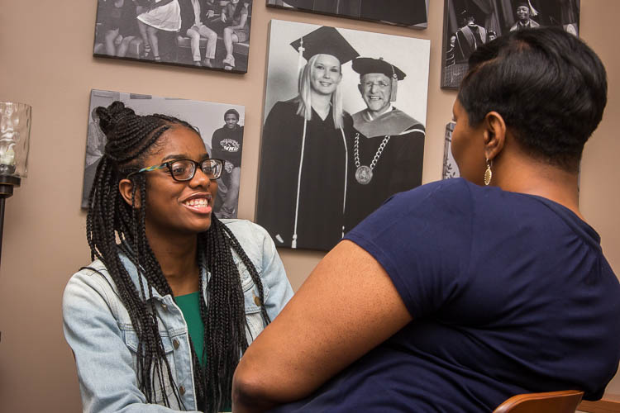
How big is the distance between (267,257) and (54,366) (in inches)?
35.7

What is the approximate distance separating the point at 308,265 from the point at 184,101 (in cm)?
83

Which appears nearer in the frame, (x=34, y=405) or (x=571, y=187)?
(x=571, y=187)

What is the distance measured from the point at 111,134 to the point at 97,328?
0.71m

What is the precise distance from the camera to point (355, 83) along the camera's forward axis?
101 inches

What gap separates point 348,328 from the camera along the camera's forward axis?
2.87ft

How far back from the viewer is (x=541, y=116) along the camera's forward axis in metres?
0.97

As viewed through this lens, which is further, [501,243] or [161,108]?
[161,108]

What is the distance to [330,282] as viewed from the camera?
89 centimetres

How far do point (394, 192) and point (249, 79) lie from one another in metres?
0.77

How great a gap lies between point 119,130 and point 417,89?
1270mm

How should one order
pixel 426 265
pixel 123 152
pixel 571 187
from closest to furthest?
pixel 426 265 < pixel 571 187 < pixel 123 152

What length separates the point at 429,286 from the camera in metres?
0.86

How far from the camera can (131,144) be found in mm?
2008

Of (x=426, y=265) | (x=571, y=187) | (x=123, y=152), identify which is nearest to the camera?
(x=426, y=265)

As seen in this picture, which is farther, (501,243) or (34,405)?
(34,405)

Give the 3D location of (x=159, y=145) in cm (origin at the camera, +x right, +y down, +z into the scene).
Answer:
(-50, -20, 200)

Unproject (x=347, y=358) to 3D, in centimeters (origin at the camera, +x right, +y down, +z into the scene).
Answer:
(6, 23, 90)

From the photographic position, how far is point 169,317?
1.88 meters

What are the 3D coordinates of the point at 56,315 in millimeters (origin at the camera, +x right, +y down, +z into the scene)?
(-954, 412, 2275)

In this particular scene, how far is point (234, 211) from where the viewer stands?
241 centimetres

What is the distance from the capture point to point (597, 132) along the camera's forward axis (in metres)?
2.77

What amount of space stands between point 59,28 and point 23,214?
725 millimetres
